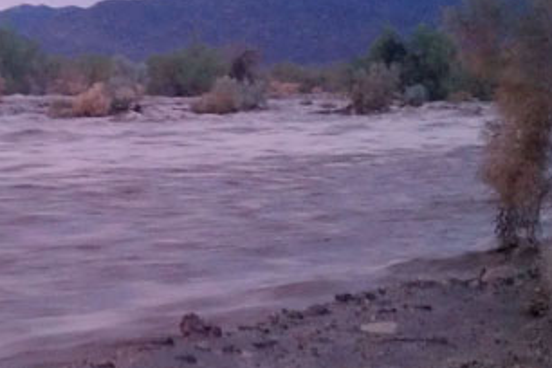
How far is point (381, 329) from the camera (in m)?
10.102
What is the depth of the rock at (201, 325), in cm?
995.3
